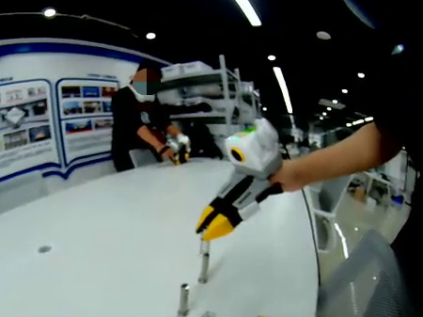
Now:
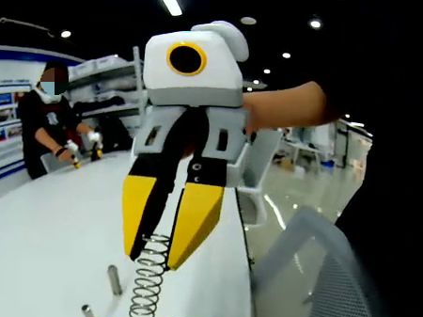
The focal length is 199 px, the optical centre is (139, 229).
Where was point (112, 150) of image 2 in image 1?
[197, 155]
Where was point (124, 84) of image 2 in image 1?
[210, 91]
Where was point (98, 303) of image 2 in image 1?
hidden
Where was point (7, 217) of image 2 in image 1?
[97, 201]
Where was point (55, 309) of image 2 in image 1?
[146, 288]
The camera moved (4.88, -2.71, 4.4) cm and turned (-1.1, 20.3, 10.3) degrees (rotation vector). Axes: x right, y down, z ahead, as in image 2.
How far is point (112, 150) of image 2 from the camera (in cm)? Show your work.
In image 1: (197, 155)
Lens distortion: too large to triangulate
Estimated depth ≈ 222.2 cm
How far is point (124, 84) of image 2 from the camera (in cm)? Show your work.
In image 1: (210, 91)
Lens distortion: too large to triangulate
Estimated depth ≈ 277.8 cm
